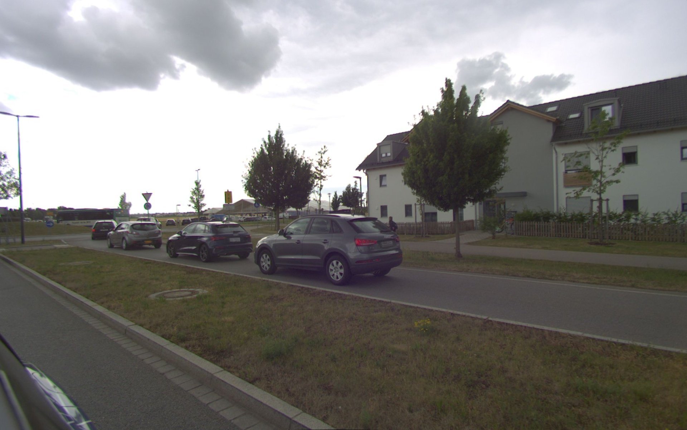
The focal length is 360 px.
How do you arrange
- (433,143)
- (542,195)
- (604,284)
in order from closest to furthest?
(604,284) < (433,143) < (542,195)

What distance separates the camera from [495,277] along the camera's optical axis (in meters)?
8.33

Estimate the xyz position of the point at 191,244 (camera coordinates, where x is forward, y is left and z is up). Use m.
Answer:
(13.00, 5.33, -1.10)

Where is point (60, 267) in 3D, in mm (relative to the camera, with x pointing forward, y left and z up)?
(11069, 8610, -1608)

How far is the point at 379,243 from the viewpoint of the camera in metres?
7.55

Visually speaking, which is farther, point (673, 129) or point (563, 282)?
point (673, 129)

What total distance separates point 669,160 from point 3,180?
58326 mm

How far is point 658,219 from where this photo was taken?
18.1 m

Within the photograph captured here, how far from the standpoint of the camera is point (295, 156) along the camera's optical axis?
22816 millimetres

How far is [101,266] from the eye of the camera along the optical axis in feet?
36.3

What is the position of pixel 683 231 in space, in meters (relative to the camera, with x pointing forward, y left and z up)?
(17.38, -16.80, -0.82)

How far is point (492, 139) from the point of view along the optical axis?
13.2 metres

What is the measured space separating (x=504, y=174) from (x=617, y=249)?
682 centimetres

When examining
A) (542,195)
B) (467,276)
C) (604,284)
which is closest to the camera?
(604,284)

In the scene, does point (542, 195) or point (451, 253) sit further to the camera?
point (542, 195)

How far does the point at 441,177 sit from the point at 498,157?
3.25 metres

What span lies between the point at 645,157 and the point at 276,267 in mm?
23655

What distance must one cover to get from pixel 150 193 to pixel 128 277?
74.4 feet

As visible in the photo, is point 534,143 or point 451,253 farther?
point 534,143

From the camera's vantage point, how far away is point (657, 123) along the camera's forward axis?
20594 mm

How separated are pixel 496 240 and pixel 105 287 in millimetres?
19147

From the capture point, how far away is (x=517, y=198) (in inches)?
1027

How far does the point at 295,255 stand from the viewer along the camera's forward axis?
880 centimetres
